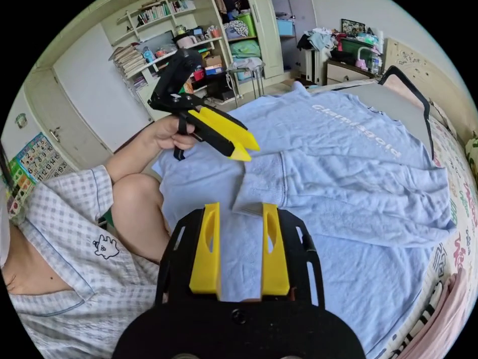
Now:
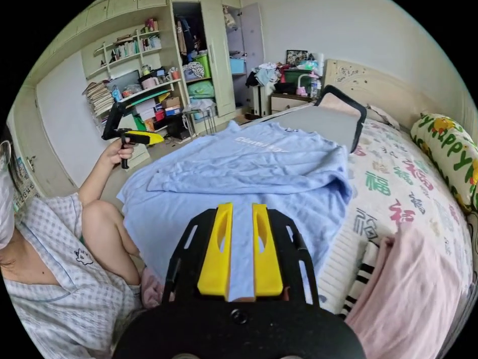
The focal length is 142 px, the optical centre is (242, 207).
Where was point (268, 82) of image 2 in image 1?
[324, 47]
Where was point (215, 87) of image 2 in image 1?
[261, 47]
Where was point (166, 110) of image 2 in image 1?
[205, 69]
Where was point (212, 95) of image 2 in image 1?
[258, 55]
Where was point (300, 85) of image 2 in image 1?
[360, 57]
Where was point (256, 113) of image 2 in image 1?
[309, 79]
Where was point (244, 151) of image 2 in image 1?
[331, 126]
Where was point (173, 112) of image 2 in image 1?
[214, 71]
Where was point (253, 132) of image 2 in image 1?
[331, 101]
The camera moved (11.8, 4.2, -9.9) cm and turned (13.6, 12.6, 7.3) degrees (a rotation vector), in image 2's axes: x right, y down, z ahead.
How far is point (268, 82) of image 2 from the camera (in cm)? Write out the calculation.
Match in image 1: (324, 47)
Lens distortion: too large to triangulate
Estimated depth ~ 145.6 cm
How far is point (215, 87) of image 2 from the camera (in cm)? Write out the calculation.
Match in image 1: (261, 47)
Lens distortion: too large to triangulate
Estimated depth ~ 173.4 cm
